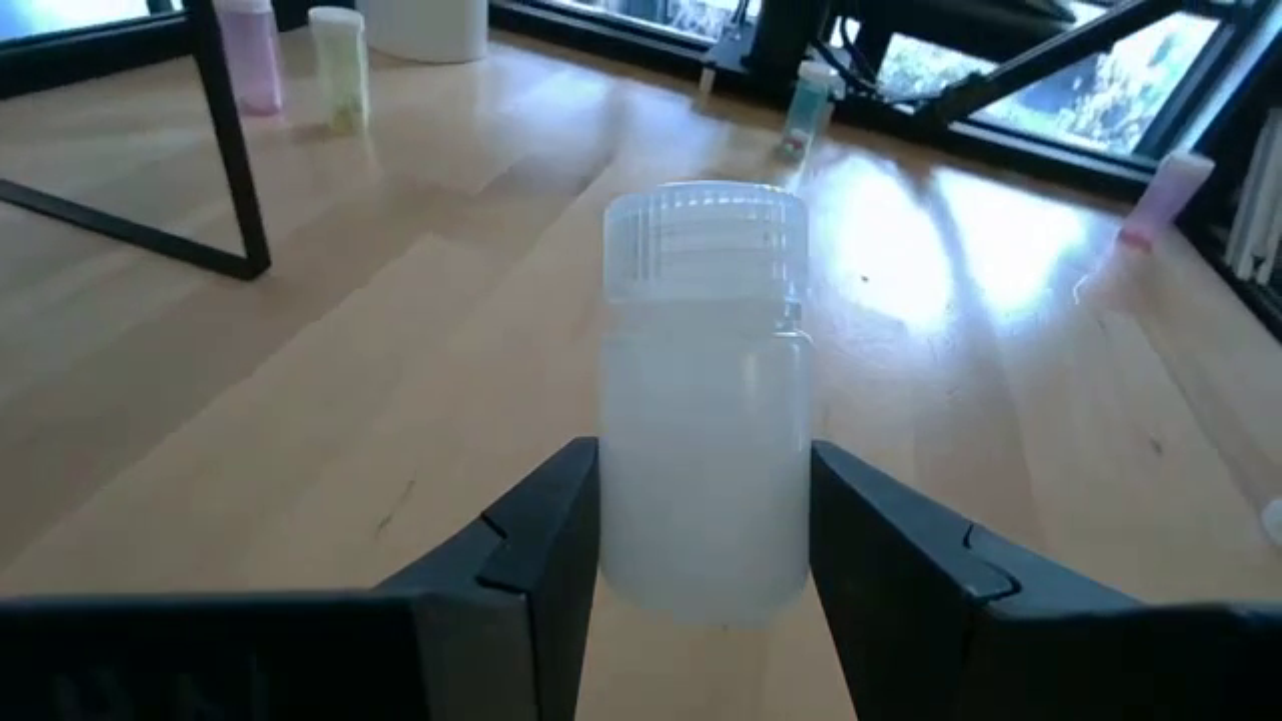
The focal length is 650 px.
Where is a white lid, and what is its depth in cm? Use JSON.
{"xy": [706, 239], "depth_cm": 8.8}
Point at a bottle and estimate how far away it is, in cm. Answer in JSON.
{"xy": [706, 347], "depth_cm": 8.7}
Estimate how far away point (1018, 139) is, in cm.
55.3
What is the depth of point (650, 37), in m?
0.60
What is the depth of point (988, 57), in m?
0.86
